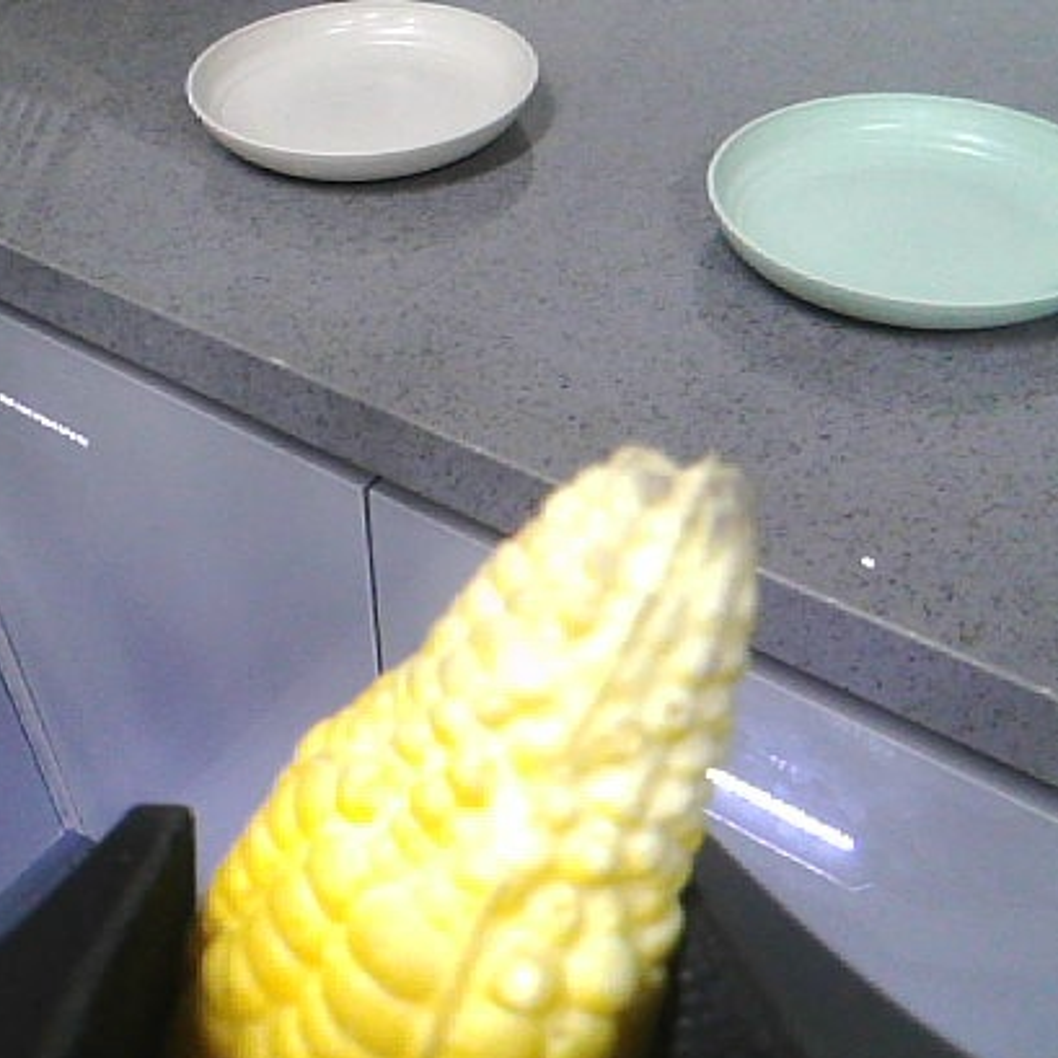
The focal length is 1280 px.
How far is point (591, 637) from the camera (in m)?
0.089
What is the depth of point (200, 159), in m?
0.754
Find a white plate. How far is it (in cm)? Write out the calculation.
Pixel: (358, 89)
Edges: (187, 90), (531, 90)
Size in the image = 531 − 187 = 344 px
Physical size ≈ 20.2 cm
Distance = focal length × physical size ÷ size in the image = 1280 × 20.2 ÷ 344 = 75.2 cm
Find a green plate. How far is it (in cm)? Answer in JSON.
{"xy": [893, 208], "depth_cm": 64.7}
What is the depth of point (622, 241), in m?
0.658
